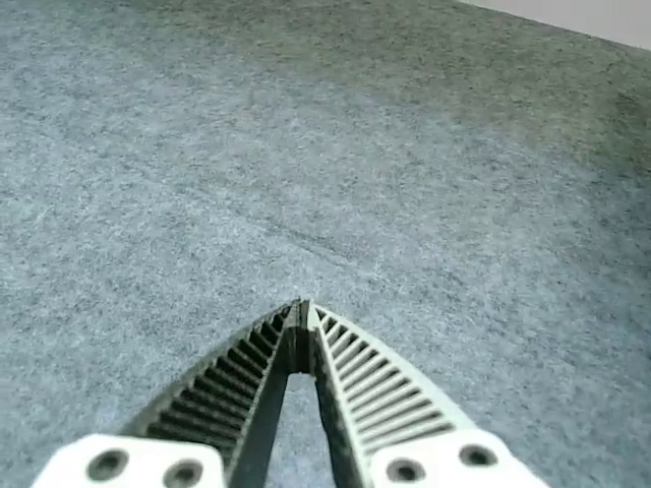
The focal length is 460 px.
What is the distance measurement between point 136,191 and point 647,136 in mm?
306

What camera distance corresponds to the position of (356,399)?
0.301ft

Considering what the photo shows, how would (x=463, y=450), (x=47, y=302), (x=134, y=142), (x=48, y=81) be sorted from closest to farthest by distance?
(x=463, y=450) → (x=47, y=302) → (x=134, y=142) → (x=48, y=81)

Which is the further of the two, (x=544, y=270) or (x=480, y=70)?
(x=480, y=70)

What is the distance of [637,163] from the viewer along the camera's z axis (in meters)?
0.271

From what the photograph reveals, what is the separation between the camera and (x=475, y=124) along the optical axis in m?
0.288

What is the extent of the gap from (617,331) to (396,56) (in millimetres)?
231

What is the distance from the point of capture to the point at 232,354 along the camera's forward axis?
10.5 cm

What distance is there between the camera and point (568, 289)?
0.216 m

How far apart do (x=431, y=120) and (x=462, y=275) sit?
116 millimetres

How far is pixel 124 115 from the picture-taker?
0.285 m

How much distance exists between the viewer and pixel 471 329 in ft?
0.661

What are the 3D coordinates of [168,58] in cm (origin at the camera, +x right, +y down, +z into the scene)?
(-11.0, -13.0, 32.4)

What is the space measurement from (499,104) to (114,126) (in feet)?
0.799

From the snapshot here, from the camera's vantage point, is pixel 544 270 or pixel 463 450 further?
pixel 544 270

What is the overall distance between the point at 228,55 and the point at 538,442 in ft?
0.985

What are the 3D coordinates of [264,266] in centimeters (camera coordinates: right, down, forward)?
(-2.9, 1.1, 21.9)

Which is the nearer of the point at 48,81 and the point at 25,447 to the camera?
the point at 25,447

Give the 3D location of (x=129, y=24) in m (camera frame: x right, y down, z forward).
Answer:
(-0.148, -0.166, 0.350)

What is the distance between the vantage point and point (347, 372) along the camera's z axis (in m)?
0.100

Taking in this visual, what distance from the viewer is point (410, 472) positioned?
7.3cm

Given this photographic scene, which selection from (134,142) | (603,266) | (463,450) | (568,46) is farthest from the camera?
(568,46)

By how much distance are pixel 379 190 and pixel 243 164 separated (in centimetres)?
7.9
